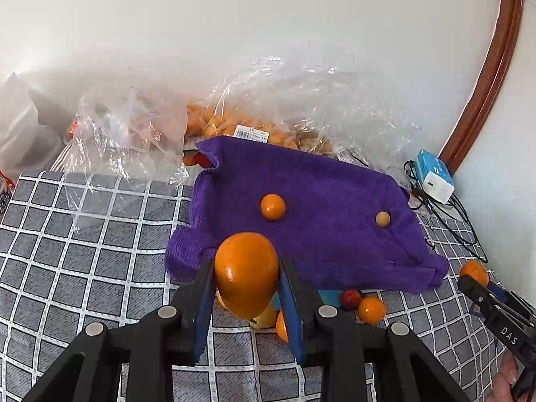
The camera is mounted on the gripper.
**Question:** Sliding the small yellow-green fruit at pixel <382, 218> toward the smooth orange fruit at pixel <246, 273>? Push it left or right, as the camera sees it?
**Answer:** left

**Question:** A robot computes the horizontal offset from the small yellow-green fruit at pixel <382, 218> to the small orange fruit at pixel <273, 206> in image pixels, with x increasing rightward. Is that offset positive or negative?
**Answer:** negative

